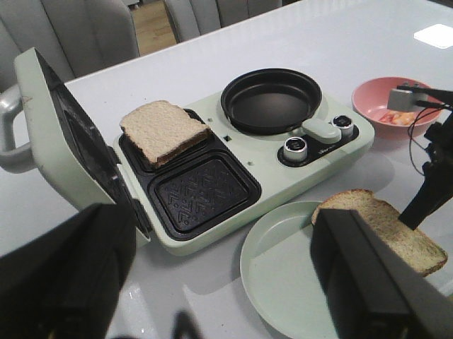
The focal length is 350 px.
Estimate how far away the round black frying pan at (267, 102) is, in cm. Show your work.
Actual size ≈ 16.3 cm
Edges: (221, 101), (320, 101)
Size in pixels = 320 - 221 = 99 px
Depth = focal length · actual size / size in pixels = 350 · 16.3 / 99 = 57.6 cm
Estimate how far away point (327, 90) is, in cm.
69.9
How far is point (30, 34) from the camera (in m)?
1.16
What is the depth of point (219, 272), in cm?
44.9
